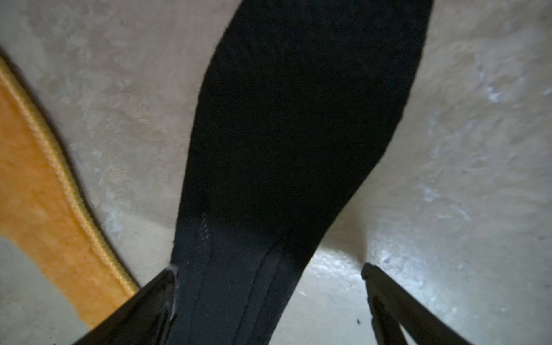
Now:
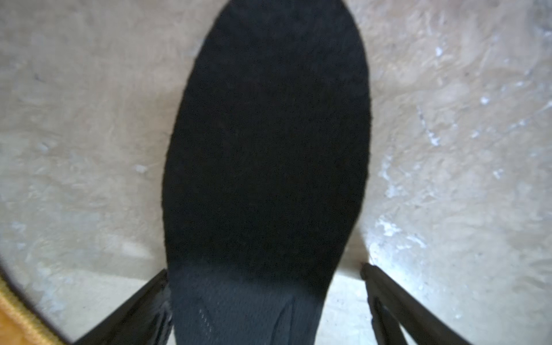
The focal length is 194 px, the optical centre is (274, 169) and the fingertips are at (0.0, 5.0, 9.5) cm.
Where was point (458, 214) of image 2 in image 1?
[515, 186]
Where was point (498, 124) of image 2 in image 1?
out of view
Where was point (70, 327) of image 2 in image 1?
[124, 249]
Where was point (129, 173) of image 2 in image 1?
[183, 112]
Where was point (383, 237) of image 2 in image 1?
[421, 203]
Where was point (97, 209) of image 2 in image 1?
[155, 144]
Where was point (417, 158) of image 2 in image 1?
[470, 115]
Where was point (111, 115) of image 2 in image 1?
[175, 57]
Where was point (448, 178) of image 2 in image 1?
[507, 141]
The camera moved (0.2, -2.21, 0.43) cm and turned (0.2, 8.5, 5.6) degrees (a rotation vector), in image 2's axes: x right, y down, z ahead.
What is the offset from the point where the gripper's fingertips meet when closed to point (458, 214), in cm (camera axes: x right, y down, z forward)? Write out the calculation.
Same point in image 1: (515, 186)
Lens distortion: small
Corrected for the turn = (515, 186) rotated by (-0.2, -8.5, -5.6) degrees = (453, 165)
Disparity in y = 165 - 214 = -49 px
Pixels from centre = 165 - 169 = -4 px
Depth = (focal length * move down - pixels from centre * move ahead) / disparity = (194 * (-2.21) - (-4) * 0.43) / (-49) = (-428.74 - (-1.72)) / (-49) = -427.02 / (-49) = 8.7 cm
Right of the camera = (x - centre x) * depth / focal length = (458 - 274) * 8.7 / 194 = 8.3 cm
Down from the camera = (y - centre y) * depth / focal length = (214 - 169) * 8.7 / 194 = 2.0 cm
Offset = (right, down, depth) - fingertips = (8.3, 2.0, 8.7) - (0.0, 5.0, 9.5) = (8.3, -3.0, -0.8) cm
Between the fingers? no
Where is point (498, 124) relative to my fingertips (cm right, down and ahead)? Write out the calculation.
Same point in image 1: out of view, so can't triangulate
Estimated depth: about 8.0 cm
Right of the camera: about 9.4 cm
Down from the camera: about -1.7 cm
Offset = (right, down, depth) - fingertips = (9.4, -1.7, 8.0) - (0.0, 5.0, 9.5) = (9.4, -6.7, -1.5) cm
Between the fingers? no
